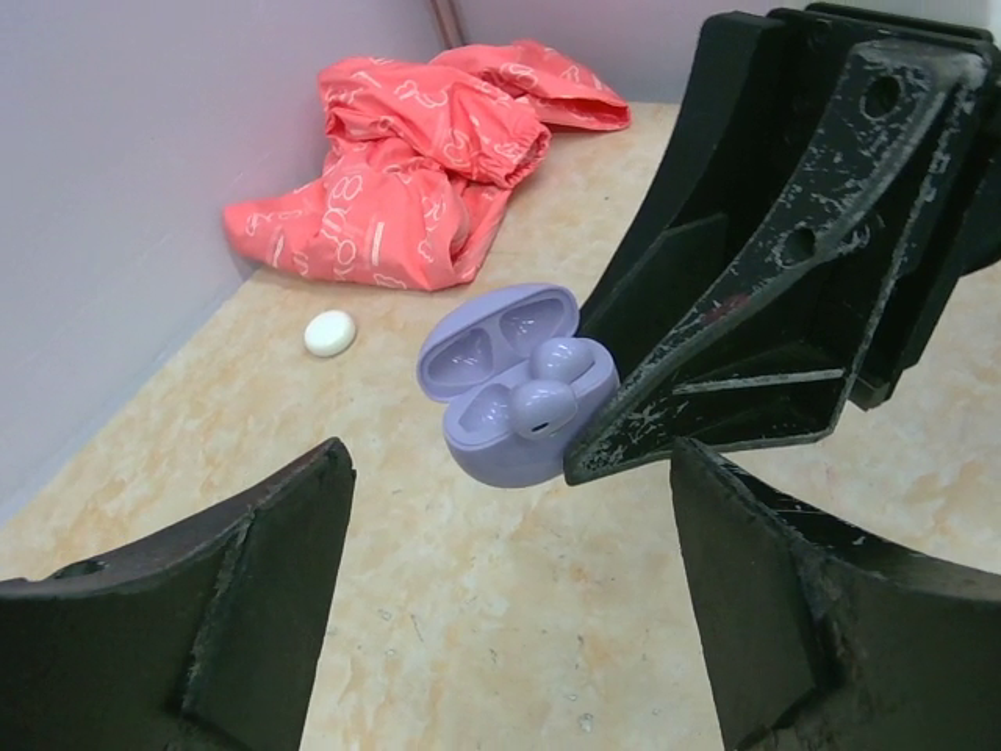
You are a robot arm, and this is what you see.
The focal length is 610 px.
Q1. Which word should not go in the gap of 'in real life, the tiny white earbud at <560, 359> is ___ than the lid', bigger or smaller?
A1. bigger

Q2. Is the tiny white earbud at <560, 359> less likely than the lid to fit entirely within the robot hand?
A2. no

